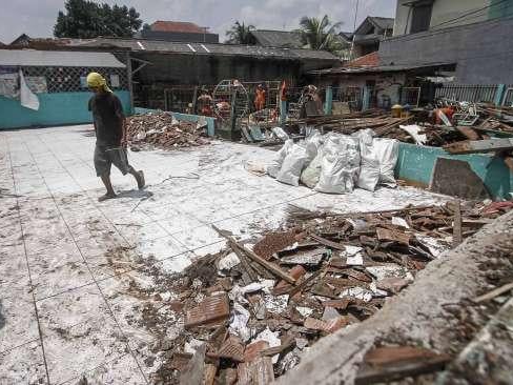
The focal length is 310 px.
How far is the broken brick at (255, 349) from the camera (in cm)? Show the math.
Opposite edges: (243, 356), (268, 344)
True size ≈ 19.6 cm
Apparent size = sqrt((268 - 243)^2 + (356 - 344)^2) = 28 px
Distance = focal length * true size / apparent size = 310 * 19.6 / 28 = 217.0 cm
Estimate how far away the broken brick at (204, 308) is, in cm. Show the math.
Opposite edges: (185, 316), (230, 305)
True size ≈ 37.7 cm
Apparent size = sqrt((230 - 185)^2 + (316 - 305)^2) = 46 px
Distance = focal length * true size / apparent size = 310 * 37.7 / 46 = 254.1 cm
